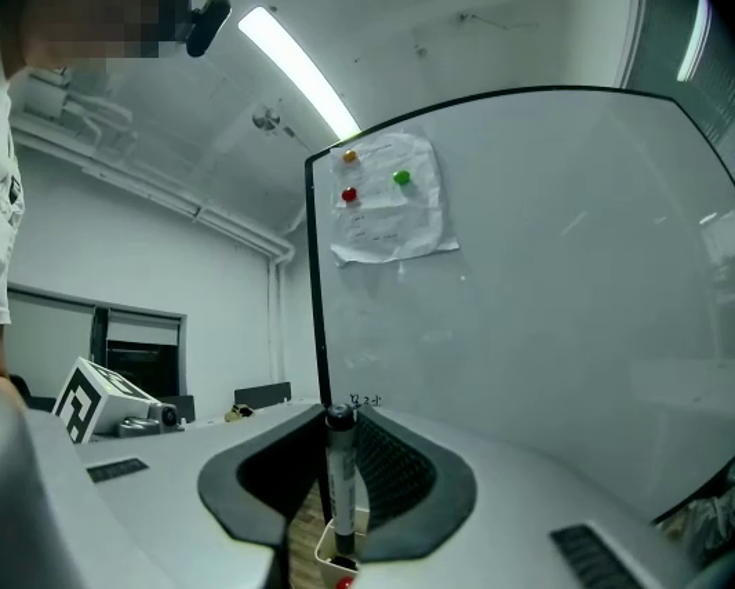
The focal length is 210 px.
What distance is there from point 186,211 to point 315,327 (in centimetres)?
227.5

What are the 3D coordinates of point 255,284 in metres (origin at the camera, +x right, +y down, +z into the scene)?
(-1.462, -0.139, 2.505)

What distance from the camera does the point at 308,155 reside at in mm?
2180

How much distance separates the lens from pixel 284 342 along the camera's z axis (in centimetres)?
265.1

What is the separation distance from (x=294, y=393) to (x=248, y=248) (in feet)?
6.708

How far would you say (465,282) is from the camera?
27.9 cm

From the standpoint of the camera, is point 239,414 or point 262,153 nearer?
point 239,414

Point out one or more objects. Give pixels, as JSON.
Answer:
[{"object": "marker", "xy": [342, 486]}]

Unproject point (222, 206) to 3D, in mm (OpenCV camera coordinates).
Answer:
(-1500, -957, 1811)

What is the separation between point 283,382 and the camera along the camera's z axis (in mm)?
2368

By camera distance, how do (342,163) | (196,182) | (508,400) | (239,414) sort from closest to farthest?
(508,400)
(342,163)
(239,414)
(196,182)

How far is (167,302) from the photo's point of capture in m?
1.450

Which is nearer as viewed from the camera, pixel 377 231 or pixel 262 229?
pixel 377 231

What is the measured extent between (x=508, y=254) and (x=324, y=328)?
30.1cm

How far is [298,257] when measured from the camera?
292.1 cm

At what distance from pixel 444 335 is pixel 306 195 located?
400 millimetres

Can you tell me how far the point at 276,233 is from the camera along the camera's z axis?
2.549 meters

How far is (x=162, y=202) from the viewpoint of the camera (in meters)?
1.337
